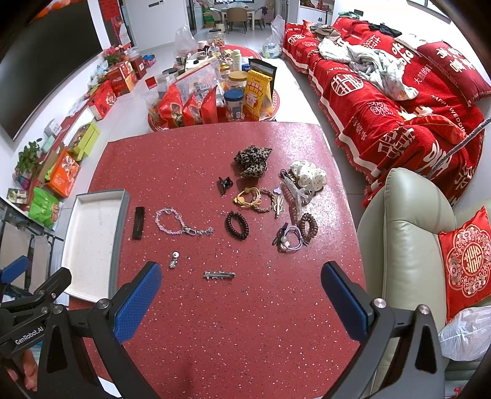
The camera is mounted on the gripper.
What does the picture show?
Two robot gripper arms reach over a speckled red table holding hair accessories and a white tray, in a living room with a red-covered sofa and snacks in the background.
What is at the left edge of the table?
It is a shallow white rectangular tray with a dark rim.
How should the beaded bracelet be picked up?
Grip it gently by one part of the loop and lift slowly so the beads aren't strained.
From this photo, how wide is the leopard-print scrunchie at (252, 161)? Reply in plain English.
That'd be about 83mm.
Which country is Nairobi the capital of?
Nairobi is the capital of Kenya.
